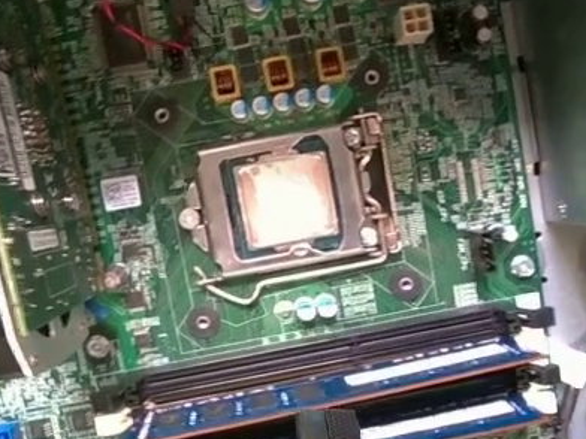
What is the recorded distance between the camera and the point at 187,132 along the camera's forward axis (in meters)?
0.209

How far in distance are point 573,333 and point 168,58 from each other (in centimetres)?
18.3

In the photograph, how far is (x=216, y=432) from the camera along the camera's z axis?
0.589ft

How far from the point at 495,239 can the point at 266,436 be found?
10.7 cm

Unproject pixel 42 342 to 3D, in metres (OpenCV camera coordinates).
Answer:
(-0.067, 0.033, 0.154)

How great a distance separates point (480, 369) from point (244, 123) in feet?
0.372

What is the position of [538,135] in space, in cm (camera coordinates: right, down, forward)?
(9.1, -3.1, 22.2)

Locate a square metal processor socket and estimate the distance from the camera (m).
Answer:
[290, 205], 0.208 m

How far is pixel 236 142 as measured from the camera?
8.19 inches

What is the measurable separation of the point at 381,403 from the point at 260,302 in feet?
0.183

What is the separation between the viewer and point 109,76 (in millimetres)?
207

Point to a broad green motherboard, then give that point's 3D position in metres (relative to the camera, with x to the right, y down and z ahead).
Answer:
(248, 109), at (-0.015, -0.038, 0.208)

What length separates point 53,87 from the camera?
0.636 ft

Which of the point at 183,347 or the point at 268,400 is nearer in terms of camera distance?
the point at 268,400

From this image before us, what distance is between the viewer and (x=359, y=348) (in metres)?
0.209

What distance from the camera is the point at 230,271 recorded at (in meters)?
0.207

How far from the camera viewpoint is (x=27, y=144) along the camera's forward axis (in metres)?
0.162

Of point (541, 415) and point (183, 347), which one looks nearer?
point (541, 415)
